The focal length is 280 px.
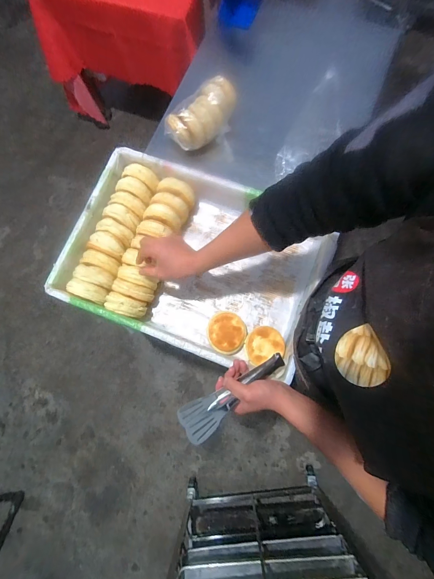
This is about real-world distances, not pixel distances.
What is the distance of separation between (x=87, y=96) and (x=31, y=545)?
89.60 inches

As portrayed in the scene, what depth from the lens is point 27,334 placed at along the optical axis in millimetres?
1501

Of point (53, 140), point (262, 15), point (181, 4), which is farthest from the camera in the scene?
point (53, 140)

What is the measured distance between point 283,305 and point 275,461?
1.096 m

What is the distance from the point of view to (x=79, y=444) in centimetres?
137.8

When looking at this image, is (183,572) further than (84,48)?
No

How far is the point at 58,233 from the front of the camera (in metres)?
1.683

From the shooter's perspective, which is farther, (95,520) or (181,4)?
(95,520)

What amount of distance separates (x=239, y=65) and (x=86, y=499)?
191.6cm

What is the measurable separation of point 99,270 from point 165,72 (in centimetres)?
118.6

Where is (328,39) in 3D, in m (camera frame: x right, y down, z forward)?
(0.388, -0.873, 0.977)

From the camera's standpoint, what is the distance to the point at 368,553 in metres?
1.164

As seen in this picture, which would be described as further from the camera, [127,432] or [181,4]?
[127,432]

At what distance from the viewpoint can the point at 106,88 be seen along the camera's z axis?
1587mm

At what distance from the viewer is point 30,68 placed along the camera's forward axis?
177.7cm

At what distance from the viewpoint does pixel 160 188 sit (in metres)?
0.729

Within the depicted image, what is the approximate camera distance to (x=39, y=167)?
1.819m

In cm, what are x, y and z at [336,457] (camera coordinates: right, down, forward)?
(18.3, 25.7, 42.8)

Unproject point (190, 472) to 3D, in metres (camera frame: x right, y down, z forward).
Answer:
(-0.128, 0.891, 1.361)

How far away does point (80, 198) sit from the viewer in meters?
1.628

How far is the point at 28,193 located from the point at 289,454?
2.221 m

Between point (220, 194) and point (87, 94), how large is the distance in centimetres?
145.0

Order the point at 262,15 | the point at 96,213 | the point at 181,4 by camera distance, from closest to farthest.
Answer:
the point at 96,213 < the point at 262,15 < the point at 181,4
